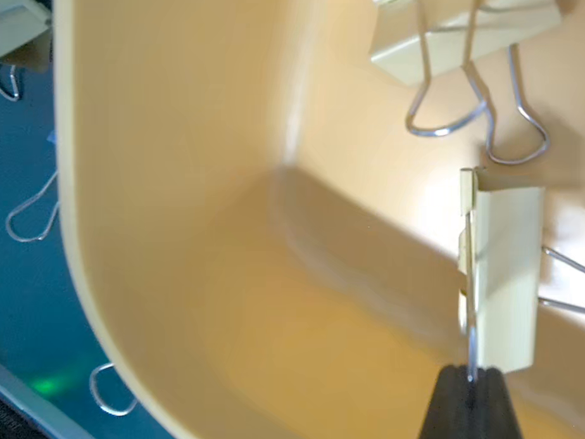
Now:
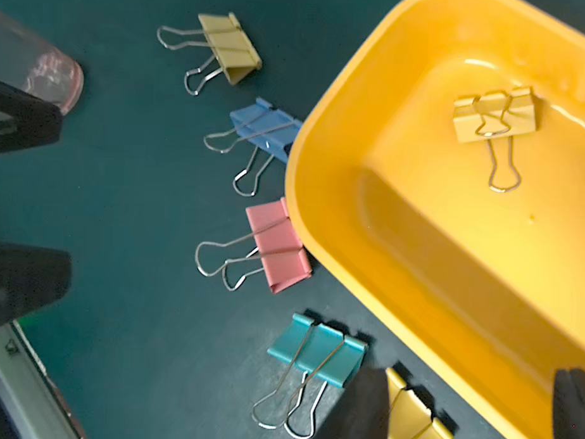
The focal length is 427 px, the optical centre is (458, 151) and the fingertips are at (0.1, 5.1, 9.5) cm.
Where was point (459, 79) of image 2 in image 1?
out of view
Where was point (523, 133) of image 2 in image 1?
[537, 34]
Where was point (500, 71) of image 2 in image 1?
out of view
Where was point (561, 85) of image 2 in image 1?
out of view
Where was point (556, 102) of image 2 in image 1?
out of view
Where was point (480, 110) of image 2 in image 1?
[424, 18]
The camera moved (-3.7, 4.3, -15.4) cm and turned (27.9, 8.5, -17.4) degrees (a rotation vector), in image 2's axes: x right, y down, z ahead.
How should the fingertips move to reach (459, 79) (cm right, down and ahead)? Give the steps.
In image 1: out of view, so can't triangulate
Depth ≈ 29.1 cm
Right of the camera ≈ 0.1 cm
Down from the camera ≈ -4.6 cm
From the fingertips = (right, down, depth) - fingertips = (0.1, -4.6, 29.1) - (0.1, 5.1, 9.5) = (0.0, -9.7, 19.6) cm
Is that point where the fingertips would close? no
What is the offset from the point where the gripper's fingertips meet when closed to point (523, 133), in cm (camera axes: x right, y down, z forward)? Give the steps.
In image 1: (537, 34)
Lens distortion: small
Corrected for the turn = (537, 34) rotated by (-27.9, -8.5, 17.4) degrees = (471, 263)
Shift in y = 263 - 133 = 130 px
Pixels from centre = 263 - 151 = 112 px
Depth = (focal length * move down - pixels from centre * move ahead) / shift = (427 * 4.3 - 112 * (-15.4)) / 130 = (1836.1 - (-1724.8)) / 130 = 3560.9 / 130 = 27.4 cm
Right of the camera = (x - centre x) * depth / focal length = (523 - 458) * 27.4 / 427 = 4.2 cm
Down from the camera = (y - centre y) * depth / focal length = (133 - 151) * 27.4 / 427 = -1.2 cm
From the fingertips = (right, down, depth) - fingertips = (4.2, -1.2, 27.4) - (0.1, 5.1, 9.5) = (4.1, -6.3, 17.9) cm
Is that point where the fingertips would close? no
